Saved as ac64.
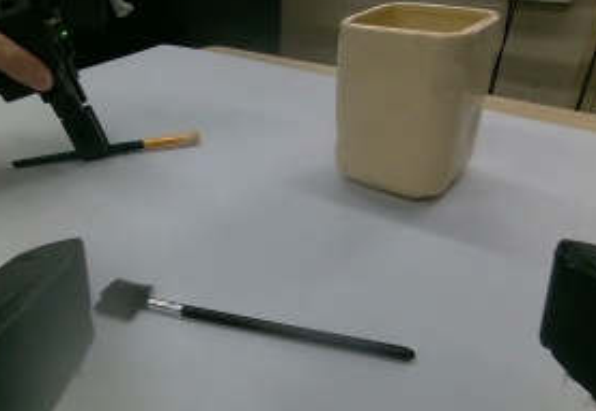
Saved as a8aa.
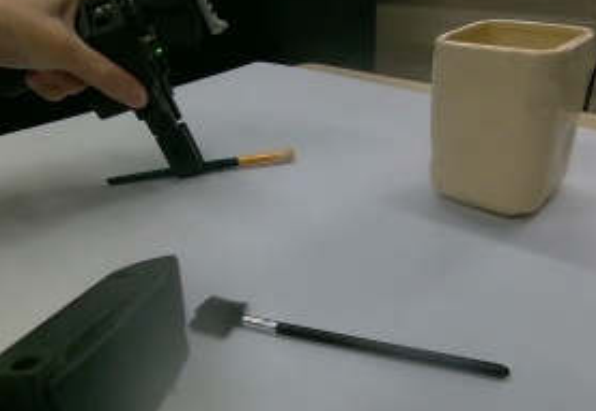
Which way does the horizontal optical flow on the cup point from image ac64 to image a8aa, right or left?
right
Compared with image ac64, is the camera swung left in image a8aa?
yes
